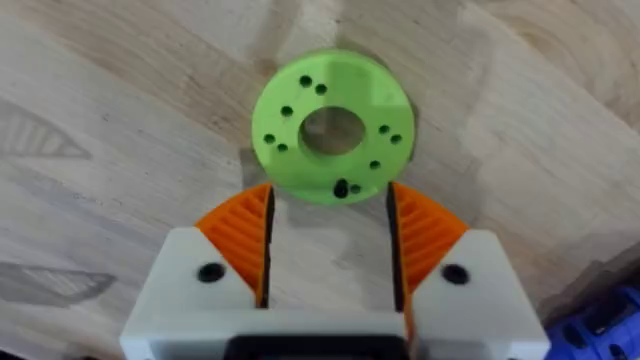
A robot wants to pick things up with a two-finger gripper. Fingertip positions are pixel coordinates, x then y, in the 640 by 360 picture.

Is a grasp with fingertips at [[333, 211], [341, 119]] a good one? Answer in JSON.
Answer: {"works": true}

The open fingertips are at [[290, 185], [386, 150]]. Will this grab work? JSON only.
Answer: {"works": false, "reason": "finger_hits_object"}

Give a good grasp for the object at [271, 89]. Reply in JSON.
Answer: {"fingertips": [[238, 120], [329, 125]]}

